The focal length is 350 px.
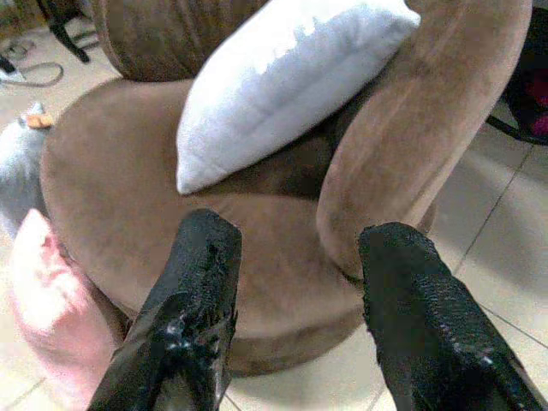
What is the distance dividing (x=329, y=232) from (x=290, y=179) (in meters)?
0.169

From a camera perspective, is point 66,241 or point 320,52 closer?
point 320,52

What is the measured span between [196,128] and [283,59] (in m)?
0.172

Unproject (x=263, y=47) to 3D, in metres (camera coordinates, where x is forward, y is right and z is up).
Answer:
(0.440, -0.015, 0.198)

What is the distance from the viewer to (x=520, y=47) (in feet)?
1.320

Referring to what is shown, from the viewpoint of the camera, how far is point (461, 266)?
0.948 metres

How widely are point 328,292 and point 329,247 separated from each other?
0.227 feet

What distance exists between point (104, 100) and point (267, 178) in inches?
16.99

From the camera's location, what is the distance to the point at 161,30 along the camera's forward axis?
2.525ft

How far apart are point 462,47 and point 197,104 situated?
0.355 meters

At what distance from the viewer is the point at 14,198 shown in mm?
676

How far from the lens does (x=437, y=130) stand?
36.4 cm

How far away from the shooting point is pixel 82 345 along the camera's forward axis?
0.528 meters

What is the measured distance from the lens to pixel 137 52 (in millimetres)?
788

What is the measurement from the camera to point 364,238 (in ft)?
0.337

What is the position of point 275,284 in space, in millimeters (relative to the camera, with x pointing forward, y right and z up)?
(492, 1, -114)

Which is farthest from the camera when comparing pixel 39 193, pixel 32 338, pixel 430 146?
pixel 39 193

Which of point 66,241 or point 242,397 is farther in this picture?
point 242,397

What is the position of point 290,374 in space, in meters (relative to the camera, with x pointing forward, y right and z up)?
(0.779, 0.035, -0.382)

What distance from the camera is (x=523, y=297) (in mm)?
885

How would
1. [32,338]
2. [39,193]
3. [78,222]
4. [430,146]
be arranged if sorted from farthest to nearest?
[39,193]
[78,222]
[32,338]
[430,146]

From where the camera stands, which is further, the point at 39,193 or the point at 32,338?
the point at 39,193

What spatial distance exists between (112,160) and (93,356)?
0.330m
